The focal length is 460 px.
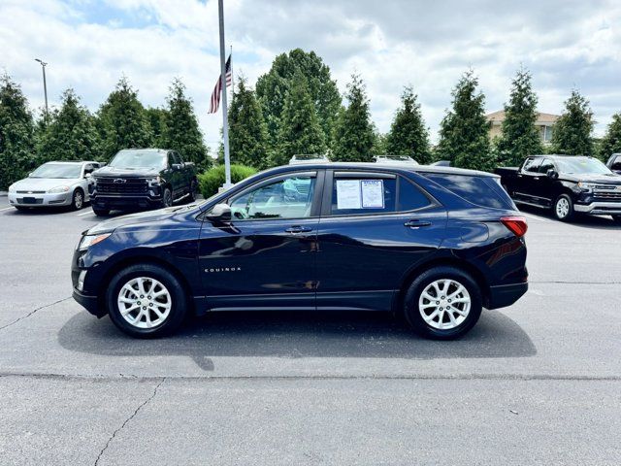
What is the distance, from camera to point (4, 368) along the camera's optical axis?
12.8 ft

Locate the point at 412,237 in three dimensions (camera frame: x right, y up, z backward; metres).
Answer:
(0.99, -0.04, -4.48)

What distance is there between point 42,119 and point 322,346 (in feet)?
79.6

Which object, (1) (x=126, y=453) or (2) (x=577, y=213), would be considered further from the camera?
(2) (x=577, y=213)

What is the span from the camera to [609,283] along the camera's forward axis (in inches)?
265

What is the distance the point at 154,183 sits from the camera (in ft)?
43.0

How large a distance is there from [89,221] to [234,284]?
9515mm

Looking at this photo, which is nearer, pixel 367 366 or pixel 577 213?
pixel 367 366

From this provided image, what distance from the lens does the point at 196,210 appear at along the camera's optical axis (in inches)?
183

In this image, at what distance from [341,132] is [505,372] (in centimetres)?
1950

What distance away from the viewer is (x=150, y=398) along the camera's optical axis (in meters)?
3.46

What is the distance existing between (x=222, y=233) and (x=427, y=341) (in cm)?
228

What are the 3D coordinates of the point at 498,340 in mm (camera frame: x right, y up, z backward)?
(1875, -1071, -4629)

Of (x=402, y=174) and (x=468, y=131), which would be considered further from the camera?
(x=468, y=131)

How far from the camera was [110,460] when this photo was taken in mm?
2750

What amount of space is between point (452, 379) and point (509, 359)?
29.0 inches

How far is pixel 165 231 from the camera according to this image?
450cm

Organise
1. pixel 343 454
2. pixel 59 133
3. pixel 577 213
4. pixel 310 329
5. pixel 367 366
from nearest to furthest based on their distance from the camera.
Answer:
pixel 343 454 → pixel 367 366 → pixel 310 329 → pixel 577 213 → pixel 59 133

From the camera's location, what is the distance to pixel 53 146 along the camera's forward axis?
20.7 metres

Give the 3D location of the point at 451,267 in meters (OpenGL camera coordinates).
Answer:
(1.39, -0.34, -4.57)

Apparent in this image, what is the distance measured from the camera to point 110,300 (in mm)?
4516

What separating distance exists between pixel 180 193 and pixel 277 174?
11589 millimetres

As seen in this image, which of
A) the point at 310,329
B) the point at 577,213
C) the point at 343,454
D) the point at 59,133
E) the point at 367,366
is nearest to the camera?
the point at 343,454
